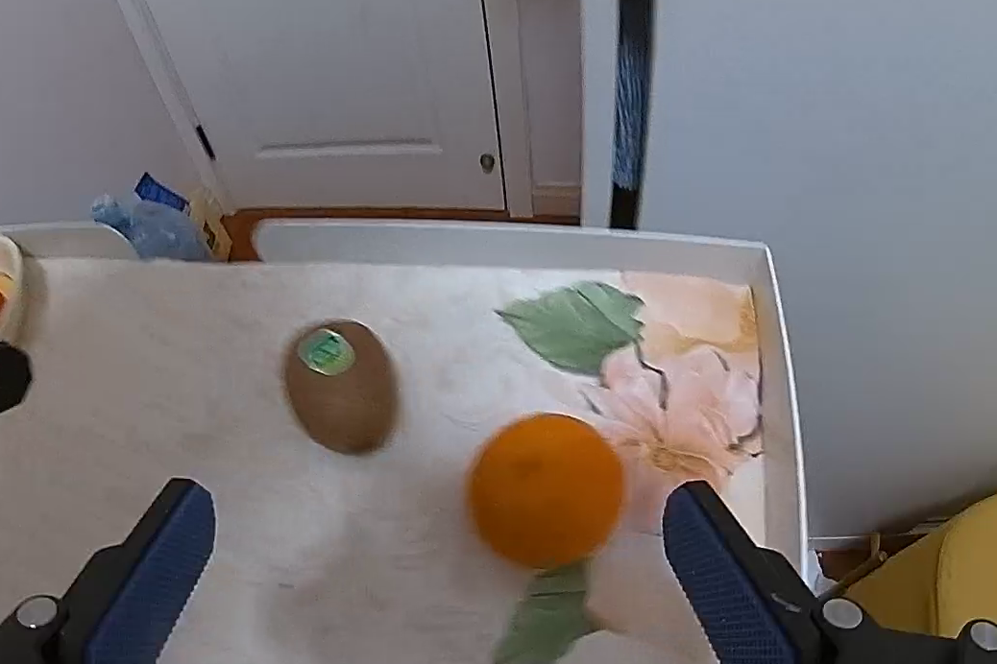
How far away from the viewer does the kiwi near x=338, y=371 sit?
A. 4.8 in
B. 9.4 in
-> B
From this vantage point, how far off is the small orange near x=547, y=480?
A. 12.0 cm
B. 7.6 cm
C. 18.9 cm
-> C
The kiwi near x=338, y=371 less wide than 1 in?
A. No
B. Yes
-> A
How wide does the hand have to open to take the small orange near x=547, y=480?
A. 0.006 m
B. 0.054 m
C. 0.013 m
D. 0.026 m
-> B
